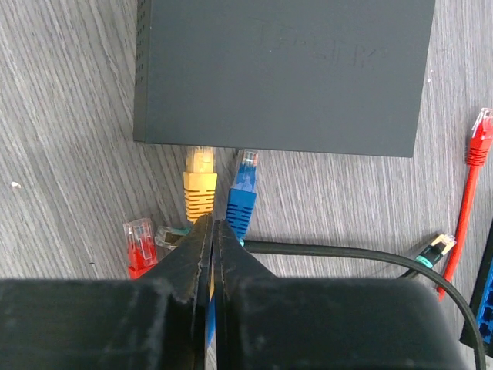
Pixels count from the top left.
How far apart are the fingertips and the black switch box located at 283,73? 7.4 centimeters
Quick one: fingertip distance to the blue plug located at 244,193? 2.6 centimeters
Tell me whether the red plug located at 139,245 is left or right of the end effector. left
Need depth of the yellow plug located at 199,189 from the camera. 14.8 centimeters
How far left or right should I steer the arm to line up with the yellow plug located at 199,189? left by 0.6 centimeters
